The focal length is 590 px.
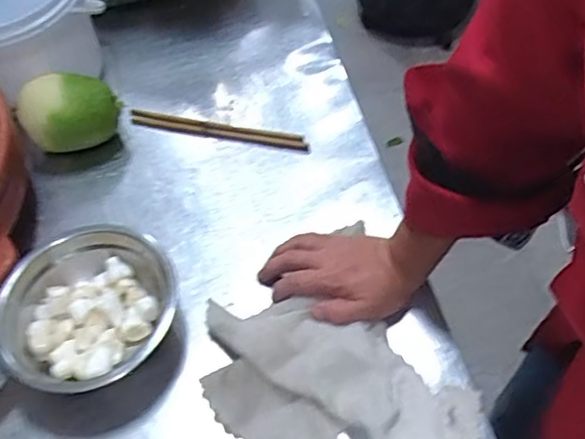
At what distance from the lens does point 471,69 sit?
1.376 ft

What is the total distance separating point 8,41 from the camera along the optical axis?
2.110ft

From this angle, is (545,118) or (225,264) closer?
(545,118)

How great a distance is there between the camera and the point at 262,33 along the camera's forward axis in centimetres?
87.6

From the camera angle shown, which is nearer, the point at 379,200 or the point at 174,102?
the point at 379,200

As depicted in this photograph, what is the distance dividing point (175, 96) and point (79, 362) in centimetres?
38.8

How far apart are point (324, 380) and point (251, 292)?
13.0 cm

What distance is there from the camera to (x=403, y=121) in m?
1.943

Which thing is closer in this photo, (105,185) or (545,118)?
(545,118)

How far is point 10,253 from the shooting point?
562 mm

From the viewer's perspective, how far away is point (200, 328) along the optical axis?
595 millimetres

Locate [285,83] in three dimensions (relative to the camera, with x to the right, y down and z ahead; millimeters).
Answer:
(-10, -183, 793)

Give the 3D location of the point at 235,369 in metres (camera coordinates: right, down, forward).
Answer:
(-0.053, 0.137, 0.543)

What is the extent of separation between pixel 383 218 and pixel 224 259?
17.9 cm

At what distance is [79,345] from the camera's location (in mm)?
558

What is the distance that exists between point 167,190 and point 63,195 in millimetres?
127

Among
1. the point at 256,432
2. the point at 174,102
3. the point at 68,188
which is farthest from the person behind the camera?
the point at 174,102

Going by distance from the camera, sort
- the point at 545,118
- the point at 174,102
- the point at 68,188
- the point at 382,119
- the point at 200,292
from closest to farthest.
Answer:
the point at 545,118 < the point at 200,292 < the point at 68,188 < the point at 174,102 < the point at 382,119

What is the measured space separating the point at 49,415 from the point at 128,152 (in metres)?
0.330

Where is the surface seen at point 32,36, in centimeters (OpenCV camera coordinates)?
(-30.3, -21.3, 65.6)

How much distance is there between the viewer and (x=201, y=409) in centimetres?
55.2

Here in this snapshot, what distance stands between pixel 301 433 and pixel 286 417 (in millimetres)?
18

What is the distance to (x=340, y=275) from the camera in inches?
22.95
